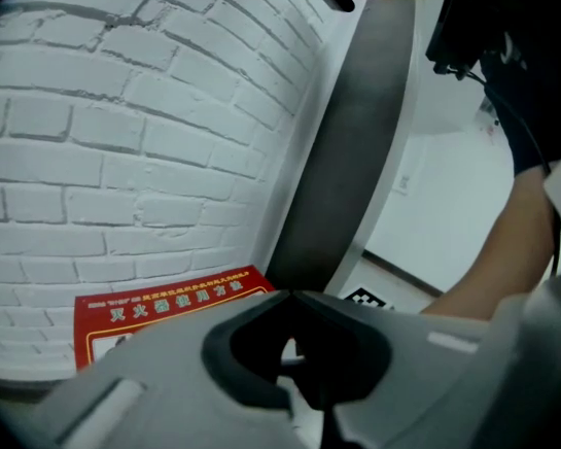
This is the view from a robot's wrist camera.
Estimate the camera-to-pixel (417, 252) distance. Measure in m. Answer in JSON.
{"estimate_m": 2.385}

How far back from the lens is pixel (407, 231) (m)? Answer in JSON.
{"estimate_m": 2.484}

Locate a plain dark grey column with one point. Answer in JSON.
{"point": [349, 140]}

